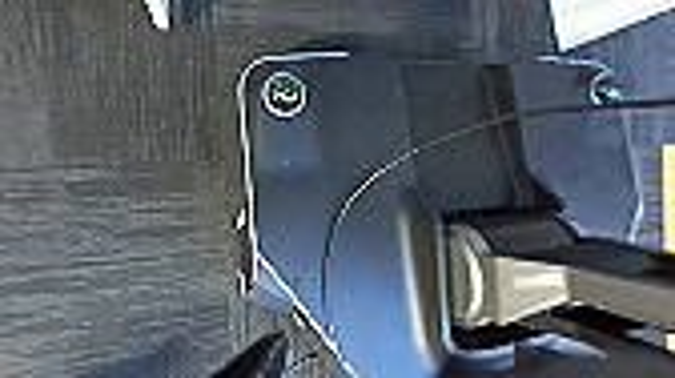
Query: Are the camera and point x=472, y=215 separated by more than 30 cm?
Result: yes
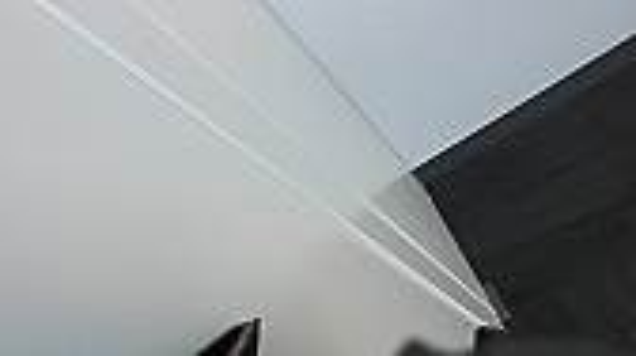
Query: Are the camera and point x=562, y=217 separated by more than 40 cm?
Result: yes
